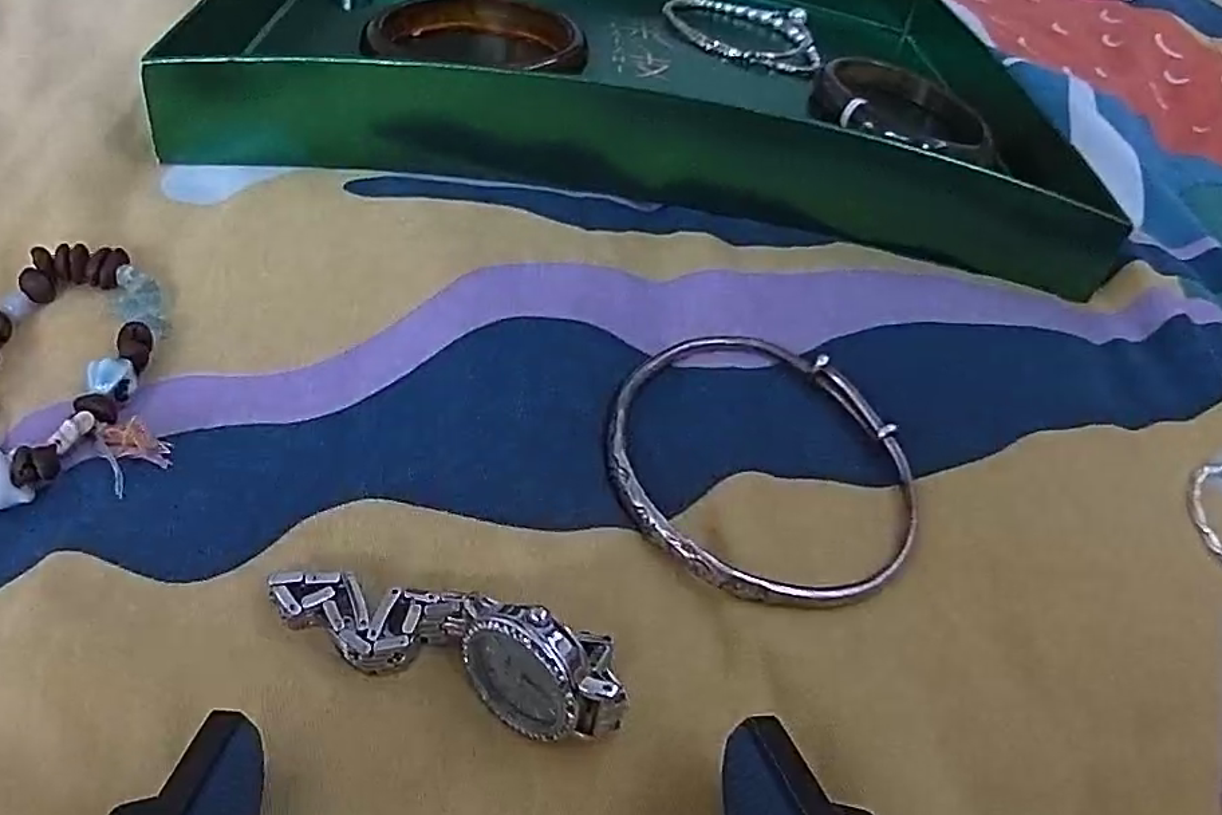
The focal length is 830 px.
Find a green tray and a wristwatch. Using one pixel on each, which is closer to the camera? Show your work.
Green tray: pixel (261, 79), depth ≈ 19.2 cm
Wristwatch: pixel (544, 678), depth ≈ 12.4 cm
Depths: 12.4 < 19.2
Closer to the camera: wristwatch
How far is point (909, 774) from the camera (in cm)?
12.4
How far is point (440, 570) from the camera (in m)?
0.142
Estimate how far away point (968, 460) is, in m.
0.168
